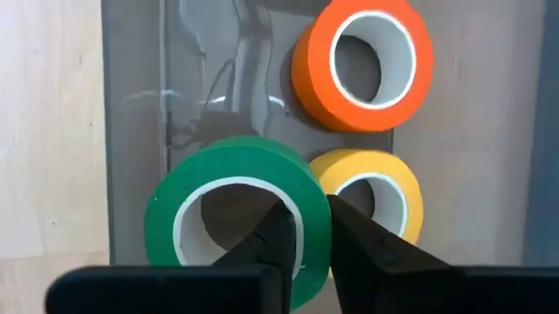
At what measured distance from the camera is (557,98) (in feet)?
0.60

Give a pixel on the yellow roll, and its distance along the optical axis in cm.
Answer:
(371, 196), 15.8 cm

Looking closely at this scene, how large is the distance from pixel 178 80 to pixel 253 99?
3.6 centimetres

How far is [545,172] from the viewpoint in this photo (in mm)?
185

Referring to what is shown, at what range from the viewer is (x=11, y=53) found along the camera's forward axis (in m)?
0.12

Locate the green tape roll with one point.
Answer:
[236, 205]

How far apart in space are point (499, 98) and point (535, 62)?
0.125ft

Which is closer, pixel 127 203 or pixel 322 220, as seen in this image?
pixel 322 220

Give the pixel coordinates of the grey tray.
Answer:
(131, 131)

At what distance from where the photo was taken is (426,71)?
0.428 ft

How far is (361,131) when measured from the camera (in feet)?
0.42

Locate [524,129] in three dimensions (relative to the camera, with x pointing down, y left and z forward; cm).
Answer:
(-1.9, -16.4, 18.7)

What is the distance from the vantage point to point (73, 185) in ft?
0.41

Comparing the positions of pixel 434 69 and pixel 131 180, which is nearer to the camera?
pixel 131 180

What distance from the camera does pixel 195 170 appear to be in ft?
0.27

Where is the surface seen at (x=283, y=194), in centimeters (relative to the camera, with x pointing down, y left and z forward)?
(1.1, -0.1, 8.6)

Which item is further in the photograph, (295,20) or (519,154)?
(519,154)

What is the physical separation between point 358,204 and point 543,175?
13.6 cm

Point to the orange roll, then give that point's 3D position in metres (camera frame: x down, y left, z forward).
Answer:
[362, 60], at (-0.054, -0.045, 0.154)

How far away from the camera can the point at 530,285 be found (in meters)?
0.03

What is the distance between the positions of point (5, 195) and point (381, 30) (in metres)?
0.18
